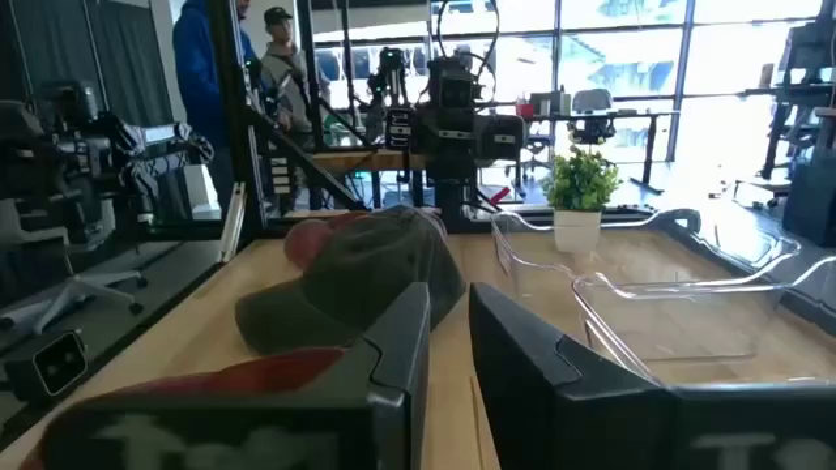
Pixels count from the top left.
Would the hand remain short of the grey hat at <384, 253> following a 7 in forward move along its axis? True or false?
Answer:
True
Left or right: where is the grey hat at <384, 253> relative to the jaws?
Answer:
Left, judging by the image.
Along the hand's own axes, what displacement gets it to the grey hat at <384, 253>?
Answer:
Move 1.7 in left, 4.8 in down and 12.5 in forward.
